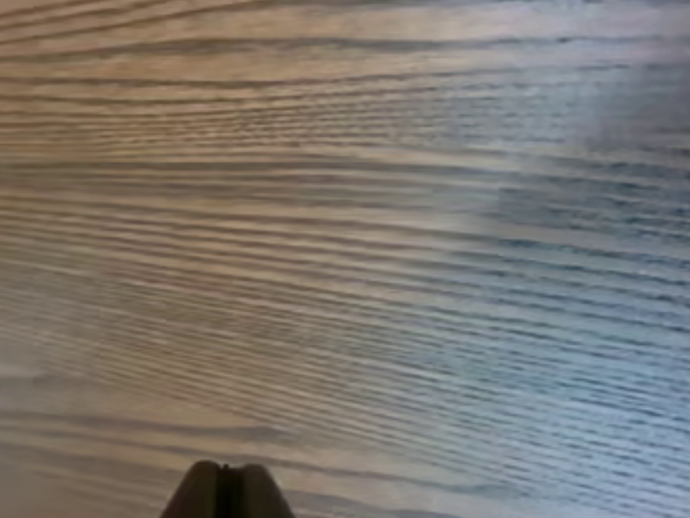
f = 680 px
What is the distance between the camera and the spot at 427,333? Answer: roughly 0.185 m
How much distance separates the camera from the spot at 503,190? Answer: roughly 0.162 m
is the spot at 688,254 more distant from the lens than the spot at 169,267 Answer: nope
What is the distance between the camera and the spot at 549,223? Answer: roughly 0.161 m
Work out how far the spot at 439,256 is from the camera's viewpoint. Answer: roughly 0.175 m
Given 0.26 m, is the spot at 254,28 nearer the camera than that? Answer: yep
